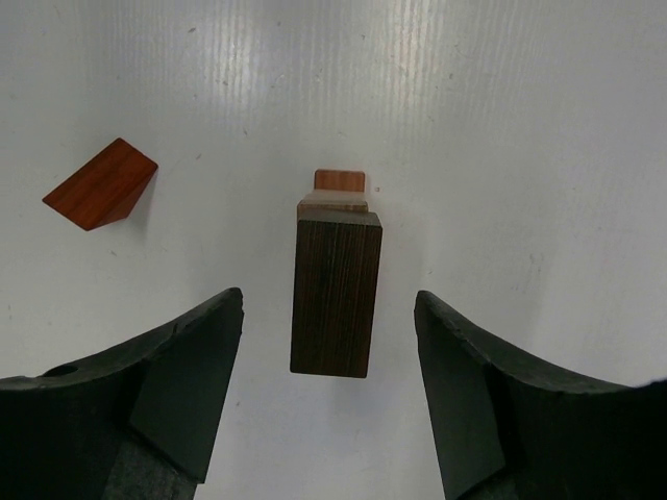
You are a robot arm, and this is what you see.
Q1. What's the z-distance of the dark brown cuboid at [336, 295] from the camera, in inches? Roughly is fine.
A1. 6

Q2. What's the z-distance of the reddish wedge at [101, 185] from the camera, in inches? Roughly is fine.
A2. 9

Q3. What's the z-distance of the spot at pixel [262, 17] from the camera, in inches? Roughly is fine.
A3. 9

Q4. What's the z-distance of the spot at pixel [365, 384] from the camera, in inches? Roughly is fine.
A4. 11

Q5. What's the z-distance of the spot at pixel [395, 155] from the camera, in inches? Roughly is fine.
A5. 10

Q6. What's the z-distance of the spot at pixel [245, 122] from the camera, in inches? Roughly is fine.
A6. 10

